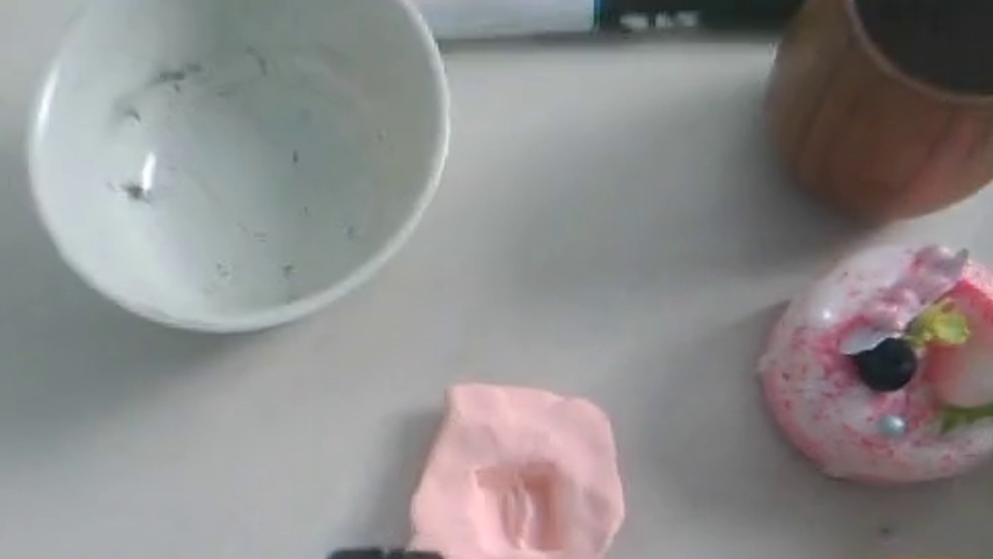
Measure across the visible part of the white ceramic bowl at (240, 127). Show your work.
Real size ≈ 12.5 cm
Opposite edges: (56, 241), (424, 27)
Size in the image = √((424 − 56)² + (241 − 27)²) = 426 px
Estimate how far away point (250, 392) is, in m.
0.336
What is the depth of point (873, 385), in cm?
27.4
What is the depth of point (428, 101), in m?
0.299
